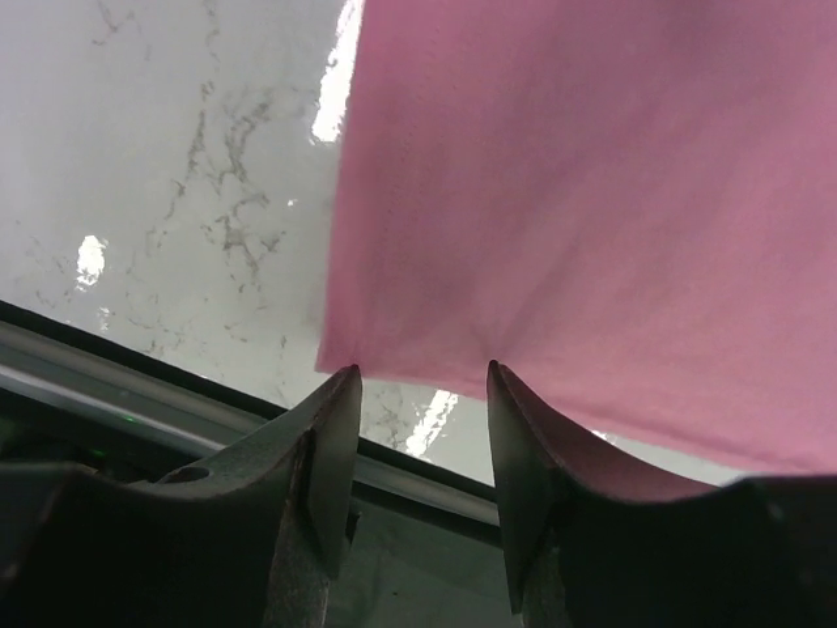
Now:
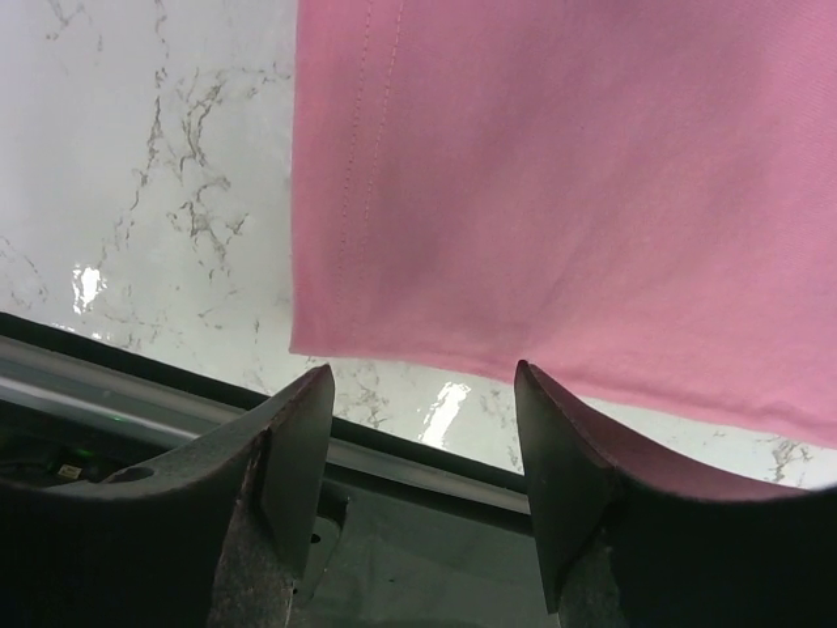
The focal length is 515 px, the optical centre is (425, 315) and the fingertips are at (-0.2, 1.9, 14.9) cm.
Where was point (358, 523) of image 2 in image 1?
[367, 537]
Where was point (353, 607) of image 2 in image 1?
[357, 618]
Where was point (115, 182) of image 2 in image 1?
[152, 191]
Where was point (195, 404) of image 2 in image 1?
[215, 410]
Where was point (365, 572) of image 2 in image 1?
[370, 584]
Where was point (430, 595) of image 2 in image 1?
[431, 610]
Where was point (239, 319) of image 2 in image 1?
[266, 334]
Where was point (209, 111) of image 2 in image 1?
[255, 128]
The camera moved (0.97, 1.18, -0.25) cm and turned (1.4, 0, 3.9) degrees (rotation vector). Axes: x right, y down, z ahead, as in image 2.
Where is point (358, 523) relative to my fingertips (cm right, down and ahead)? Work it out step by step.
In image 1: (367, 537)
Lens distortion: small
Without the rotation = (367, 537) rotated by (-1.4, 0, -3.9) degrees = (382, 556)
Disparity in y = 556 - 523 = 33 px
Pixels from centre = 556 - 315 = 241 px
Depth = (focal length * move down - pixels from centre * move ahead) / disparity = (515 * 1.18 - 241 * (-0.25)) / 33 = (607.7 - (-60.25)) / 33 = 667.95 / 33 = 20.2 cm
Right of the camera = (x - centre x) * depth / focal length = (358 - 425) * 20.2 / 515 = -2.6 cm
Down from the camera = (y - centre y) * depth / focal length = (523 - 315) * 20.2 / 515 = 8.2 cm
From the fingertips = (right, down, depth) - fingertips = (-2.6, 8.2, 20.2) - (-0.2, 1.9, 14.9) = (-2.4, 6.3, 5.3) cm
Between the fingers? no
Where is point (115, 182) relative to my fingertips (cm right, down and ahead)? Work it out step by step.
In image 1: (152, 191)
Lens distortion: small
Without the rotation = (152, 191) rotated by (-1.4, 0, -3.9) degrees = (146, 223)
Disparity in y = 223 - 182 = 41 px
Pixels from centre = 223 - 315 = -92 px
Depth = (focal length * move down - pixels from centre * move ahead) / disparity = (515 * 1.18 - (-92) * (-0.25)) / 41 = (607.7 - 23) / 41 = 584.7 / 41 = 14.3 cm
Right of the camera = (x - centre x) * depth / focal length = (115 - 425) * 14.3 / 515 = -8.6 cm
Down from the camera = (y - centre y) * depth / focal length = (182 - 315) * 14.3 / 515 = -3.7 cm
From the fingertips = (right, down, depth) - fingertips = (-8.6, -3.7, 14.3) - (-0.2, 1.9, 14.9) = (-8.4, -5.6, -0.6) cm
Between the fingers? no
